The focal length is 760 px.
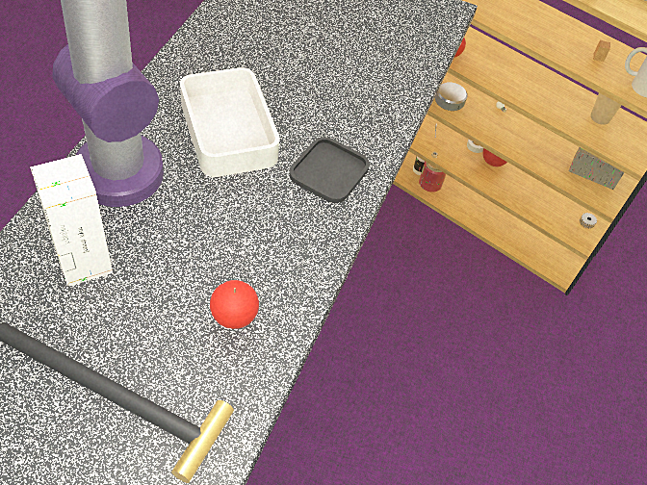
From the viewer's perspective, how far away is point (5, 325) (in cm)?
104.8

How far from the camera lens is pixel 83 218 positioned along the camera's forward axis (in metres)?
1.022

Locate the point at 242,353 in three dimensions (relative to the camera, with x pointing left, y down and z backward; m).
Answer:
(0.116, 0.159, -1.088)

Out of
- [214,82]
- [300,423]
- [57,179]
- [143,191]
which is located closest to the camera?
[57,179]

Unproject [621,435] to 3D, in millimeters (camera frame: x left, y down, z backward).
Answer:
(-762, 494, -1956)

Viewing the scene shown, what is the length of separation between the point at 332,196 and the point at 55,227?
45.3cm

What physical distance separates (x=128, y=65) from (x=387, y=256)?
127.7 centimetres

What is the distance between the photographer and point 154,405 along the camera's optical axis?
100.3 cm

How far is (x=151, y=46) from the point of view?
104.13 inches

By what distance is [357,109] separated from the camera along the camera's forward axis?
55.50 inches

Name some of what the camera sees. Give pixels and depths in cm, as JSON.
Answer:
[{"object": "box", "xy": [73, 218], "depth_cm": 101.4}, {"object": "tray", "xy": [329, 169], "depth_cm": 130.9}, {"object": "hammer", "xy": [128, 399], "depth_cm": 100.2}]

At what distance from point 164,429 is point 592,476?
1.286 meters

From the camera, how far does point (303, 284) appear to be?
116.8cm

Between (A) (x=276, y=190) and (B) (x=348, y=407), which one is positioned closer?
(A) (x=276, y=190)

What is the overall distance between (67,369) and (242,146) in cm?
49.4

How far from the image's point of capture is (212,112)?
136.2 cm

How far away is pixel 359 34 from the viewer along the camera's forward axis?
5.050 ft

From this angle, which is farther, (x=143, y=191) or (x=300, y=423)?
(x=300, y=423)
